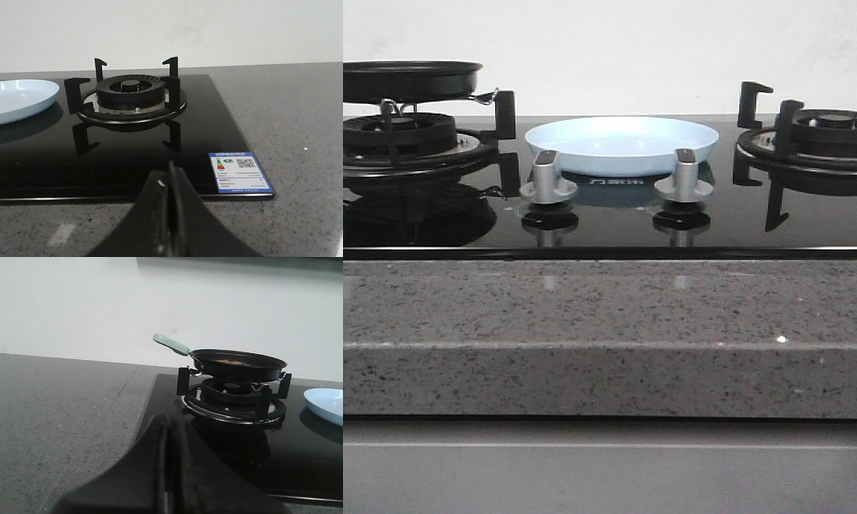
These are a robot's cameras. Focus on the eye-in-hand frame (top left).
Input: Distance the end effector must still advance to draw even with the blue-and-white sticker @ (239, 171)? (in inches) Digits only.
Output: 5.1
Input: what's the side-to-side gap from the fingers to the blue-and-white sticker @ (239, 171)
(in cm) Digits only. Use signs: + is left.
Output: -6.9
